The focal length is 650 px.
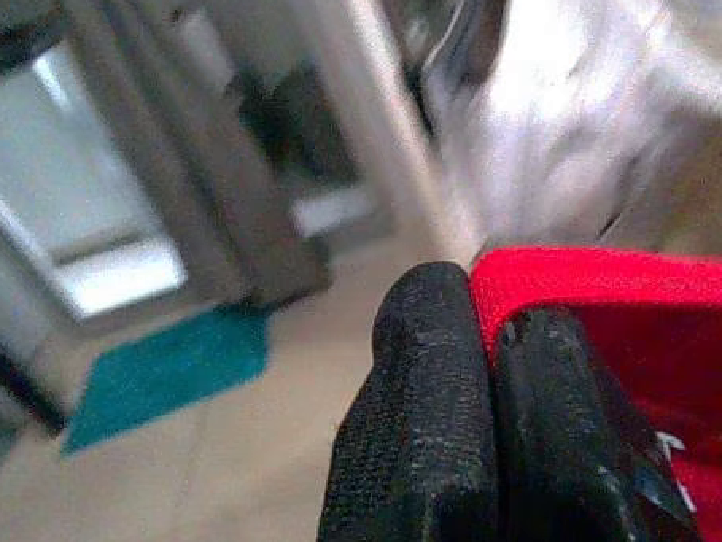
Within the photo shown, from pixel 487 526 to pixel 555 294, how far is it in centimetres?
3.5

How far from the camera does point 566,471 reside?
60mm

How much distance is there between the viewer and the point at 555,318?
76 mm

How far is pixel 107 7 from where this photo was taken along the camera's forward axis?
1154mm

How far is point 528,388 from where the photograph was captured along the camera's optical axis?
6.8 centimetres

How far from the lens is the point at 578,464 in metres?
0.060

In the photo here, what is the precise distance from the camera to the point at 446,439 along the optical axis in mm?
61

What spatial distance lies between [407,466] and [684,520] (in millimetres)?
28

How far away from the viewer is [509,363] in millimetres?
72

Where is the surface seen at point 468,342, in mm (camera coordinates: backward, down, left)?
(-73, 8, -12)

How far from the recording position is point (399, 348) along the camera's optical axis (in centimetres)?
7.2

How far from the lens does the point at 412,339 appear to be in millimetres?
72

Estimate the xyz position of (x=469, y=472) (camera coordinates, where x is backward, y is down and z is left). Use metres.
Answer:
(-0.059, 0.018, -0.010)

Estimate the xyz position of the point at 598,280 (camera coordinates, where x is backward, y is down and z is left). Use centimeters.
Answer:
(-9.2, 0.1, -3.5)
